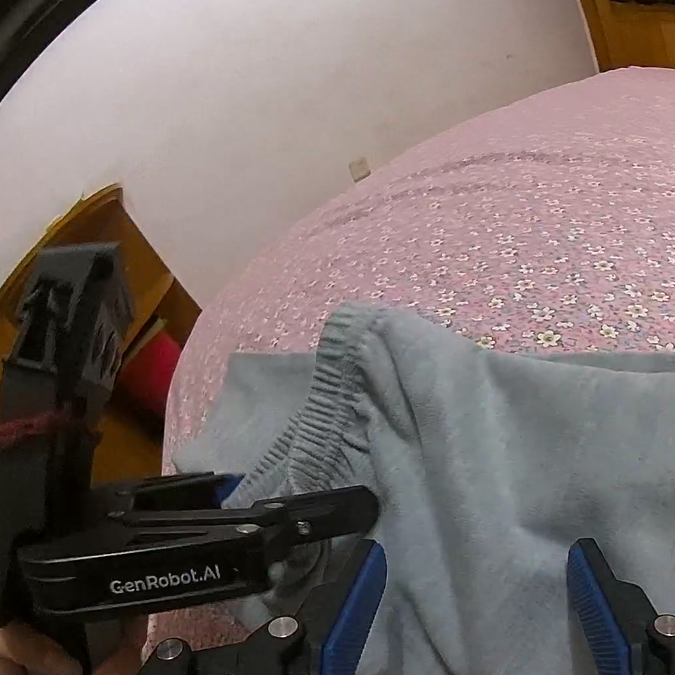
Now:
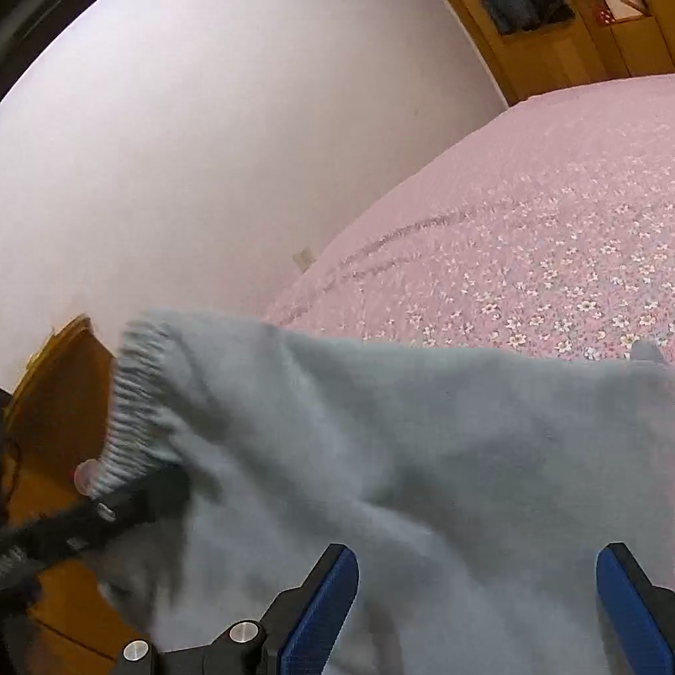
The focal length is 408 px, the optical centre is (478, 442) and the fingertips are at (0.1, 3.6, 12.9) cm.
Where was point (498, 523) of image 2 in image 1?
[644, 564]
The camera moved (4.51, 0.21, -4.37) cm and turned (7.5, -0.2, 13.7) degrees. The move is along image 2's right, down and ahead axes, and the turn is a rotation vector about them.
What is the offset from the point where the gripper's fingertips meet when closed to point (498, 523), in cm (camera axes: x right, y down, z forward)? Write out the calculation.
In image 1: (644, 564)
Lens distortion: large, but it has little effect on this depth
Corrected for the turn = (644, 564) rotated by (-7.5, 0.2, -13.7) degrees = (685, 579)
Disparity in x = 685 - 498 = 187 px
Pixels from centre = 685 - 478 = 207 px
Depth = (focal length × move right - pixels from centre × move ahead) / disparity = (408 × 4.51 - 207 × (-4.37)) / 187 = (1840.08 - (-904.59)) / 187 = 2744.67 / 187 = 14.7 cm
Right of the camera = (x - centre x) × depth / focal length = (498 - 478) × 14.7 / 408 = 0.7 cm
Down from the camera = (y - centre y) × depth / focal length = (523 - 442) × 14.7 / 408 = 2.9 cm
From the fingertips = (right, down, depth) - fingertips = (0.7, 2.9, 14.7) - (0.1, 3.6, 12.9) = (0.6, -0.7, 1.8) cm
Between the fingers? no
